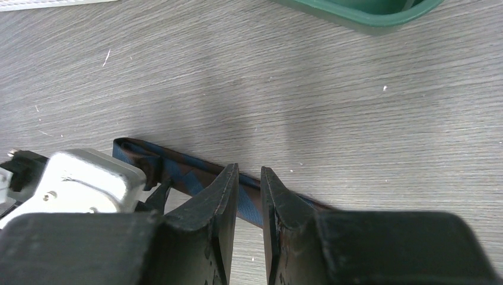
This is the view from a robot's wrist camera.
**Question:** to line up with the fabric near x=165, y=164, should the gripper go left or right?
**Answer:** left

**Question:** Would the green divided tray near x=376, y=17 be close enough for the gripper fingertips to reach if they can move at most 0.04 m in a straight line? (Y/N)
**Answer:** N

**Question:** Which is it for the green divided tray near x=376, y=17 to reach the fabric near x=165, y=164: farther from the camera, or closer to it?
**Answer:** farther

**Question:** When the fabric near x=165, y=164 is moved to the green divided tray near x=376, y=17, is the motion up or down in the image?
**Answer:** up

